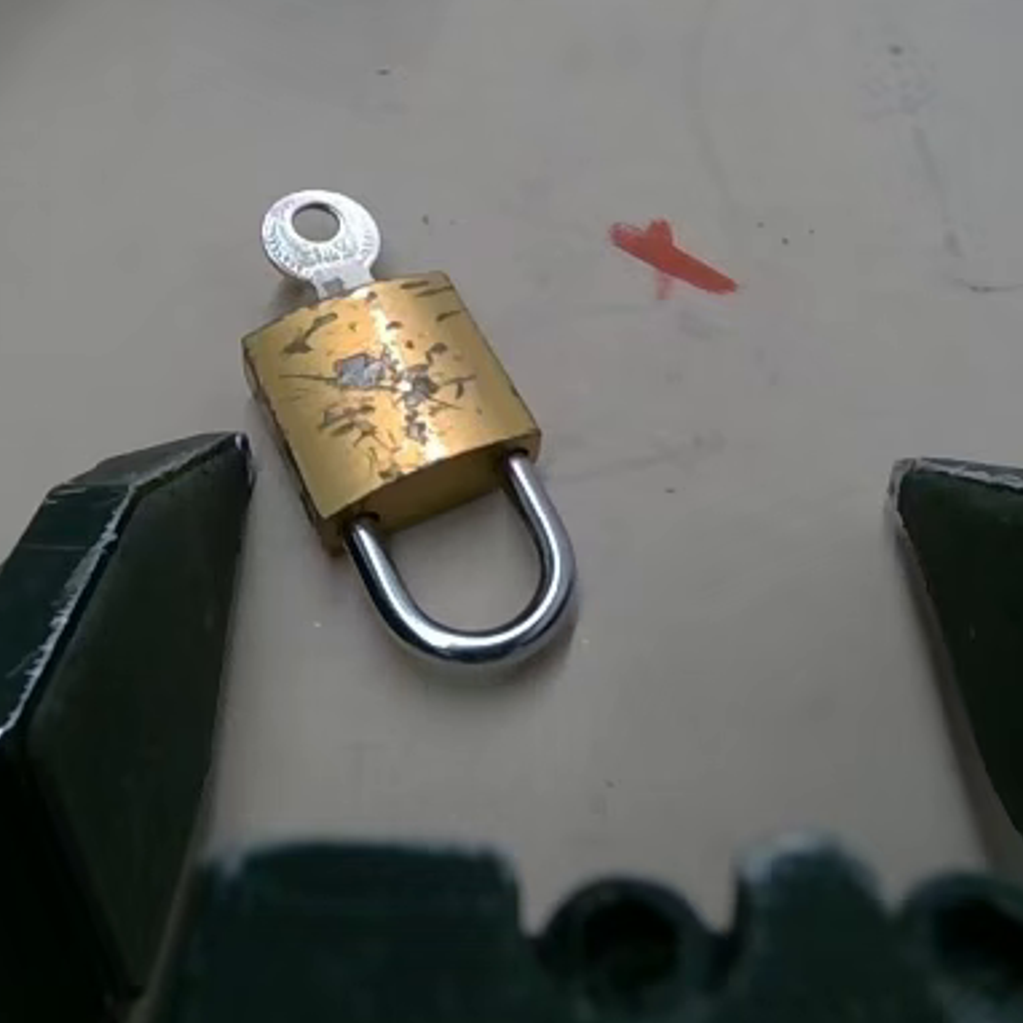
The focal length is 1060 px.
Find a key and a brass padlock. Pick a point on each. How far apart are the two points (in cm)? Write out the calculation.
Key: pixel (314, 237), depth ≈ 12.5 cm
Brass padlock: pixel (395, 397), depth ≈ 10.4 cm
Difference across the image ≈ 2.3 cm
Depth difference = 12.5 − 10.4 = 2.1 cm
Straight-line distance = √(difference across the image² + depth difference²) = √(2.3² + 2.1²) = 3.1 cm
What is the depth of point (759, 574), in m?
0.11
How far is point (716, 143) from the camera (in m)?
0.14
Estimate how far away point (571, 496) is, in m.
0.11
